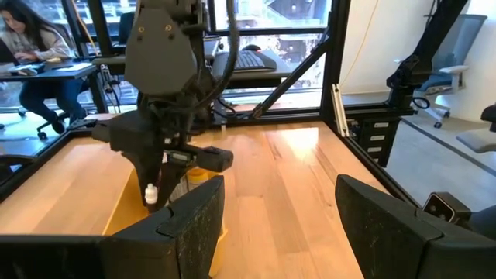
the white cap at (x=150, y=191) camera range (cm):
31.0
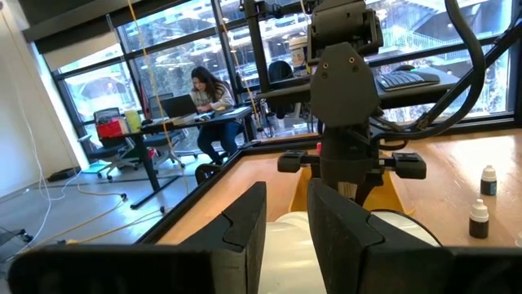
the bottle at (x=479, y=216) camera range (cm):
34.8
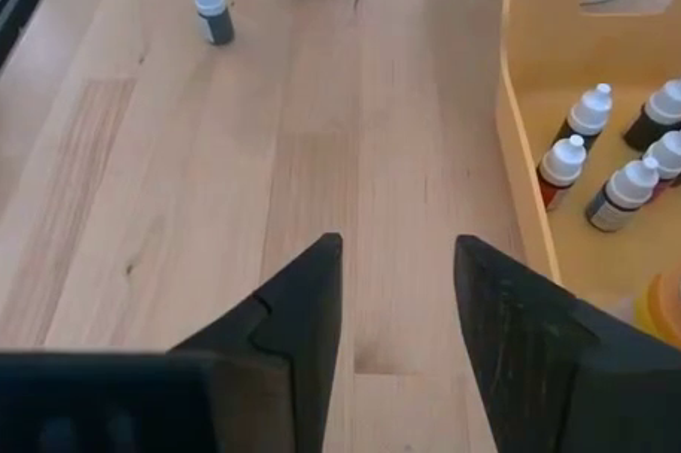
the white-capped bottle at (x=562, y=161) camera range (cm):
21.3
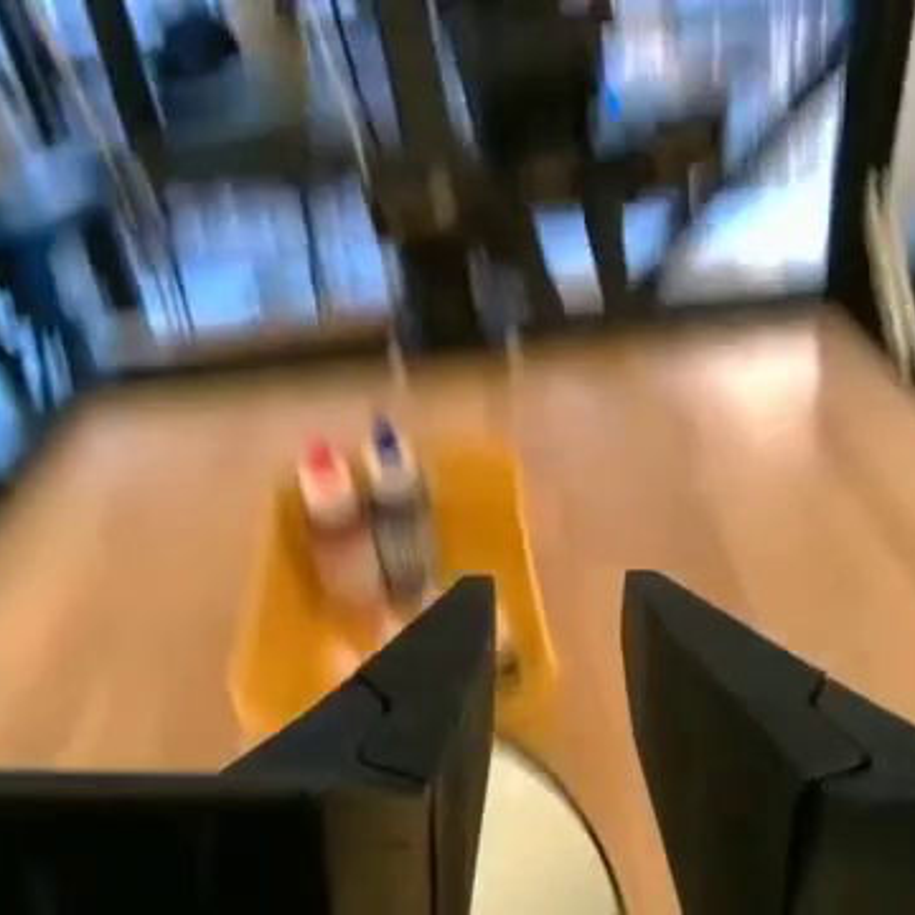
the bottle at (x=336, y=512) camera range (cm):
45.3
